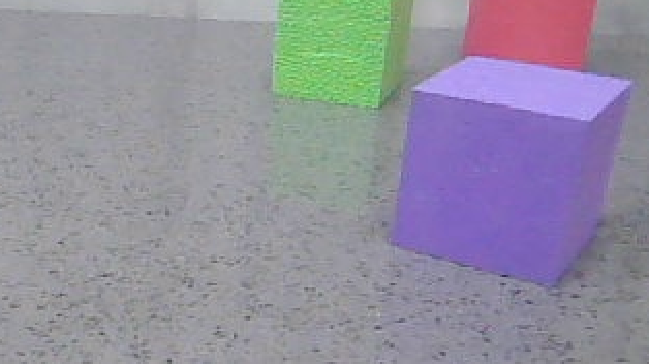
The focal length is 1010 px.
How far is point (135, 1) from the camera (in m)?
0.729
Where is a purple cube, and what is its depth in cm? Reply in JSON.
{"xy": [511, 141], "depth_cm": 33.7}
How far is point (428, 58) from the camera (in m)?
0.638
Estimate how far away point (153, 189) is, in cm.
42.2
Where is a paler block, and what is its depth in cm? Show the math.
Pixel: (342, 17)
Opposite edges: (278, 29), (408, 41)
Size in the image = sqrt((408 - 278)^2 + (41 - 29)^2) = 131 px
Physical size ≈ 7.1 cm
Distance = focal length * physical size / size in the image = 1010 * 7.1 / 131 = 54.7 cm
